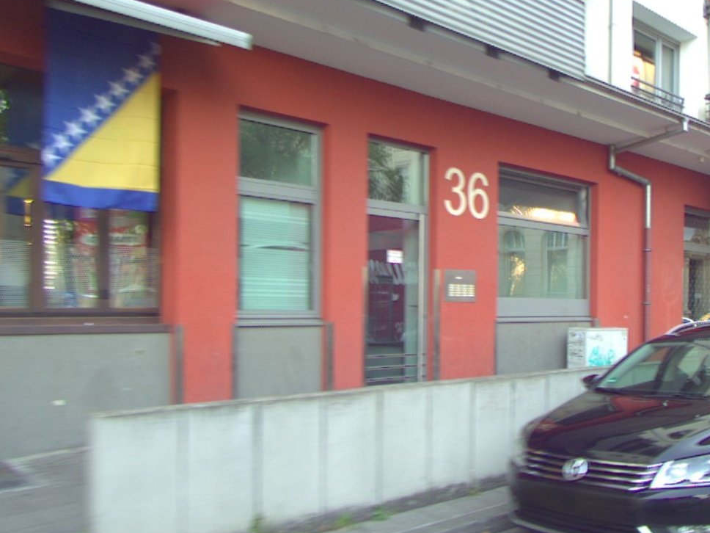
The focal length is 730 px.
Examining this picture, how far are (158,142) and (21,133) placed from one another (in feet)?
4.11

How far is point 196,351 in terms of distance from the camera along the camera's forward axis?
6875 mm

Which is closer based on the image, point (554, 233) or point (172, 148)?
point (172, 148)

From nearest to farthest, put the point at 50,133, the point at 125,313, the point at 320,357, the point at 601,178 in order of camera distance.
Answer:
1. the point at 50,133
2. the point at 125,313
3. the point at 320,357
4. the point at 601,178

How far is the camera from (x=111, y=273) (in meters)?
6.79

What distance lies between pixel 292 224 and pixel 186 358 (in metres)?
1.86

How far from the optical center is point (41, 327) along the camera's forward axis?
6.17 meters

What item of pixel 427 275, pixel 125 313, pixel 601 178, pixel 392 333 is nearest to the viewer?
pixel 125 313

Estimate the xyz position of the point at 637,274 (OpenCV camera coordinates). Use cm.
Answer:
(471, 12, 1179)

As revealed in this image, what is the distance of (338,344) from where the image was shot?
7922mm

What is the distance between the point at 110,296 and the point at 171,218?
0.88 metres

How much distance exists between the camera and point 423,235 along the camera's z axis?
8.61 m

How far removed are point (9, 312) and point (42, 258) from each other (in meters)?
0.51

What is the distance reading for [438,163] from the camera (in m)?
8.96

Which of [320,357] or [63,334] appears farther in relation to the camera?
[320,357]

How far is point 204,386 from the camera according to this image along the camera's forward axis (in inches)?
272

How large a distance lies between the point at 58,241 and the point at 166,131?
4.54ft

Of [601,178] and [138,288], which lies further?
[601,178]

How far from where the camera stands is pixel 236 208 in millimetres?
7188

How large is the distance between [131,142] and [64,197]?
717mm

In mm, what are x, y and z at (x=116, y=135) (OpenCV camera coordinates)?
(-1983, -1043, 6350)

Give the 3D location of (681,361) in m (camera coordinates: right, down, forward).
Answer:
(2.90, 0.81, 6.24)

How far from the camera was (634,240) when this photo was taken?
38.5 feet
